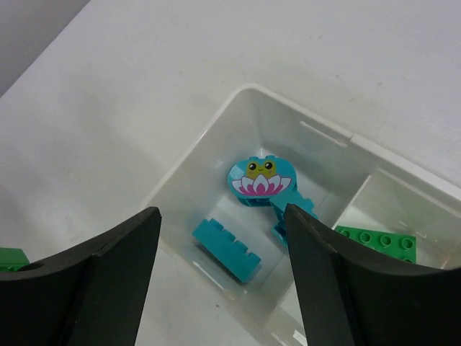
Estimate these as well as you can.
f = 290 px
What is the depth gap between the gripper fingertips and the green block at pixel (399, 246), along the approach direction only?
Approximately 22 mm

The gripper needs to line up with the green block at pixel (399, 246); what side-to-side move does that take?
Right 143 mm

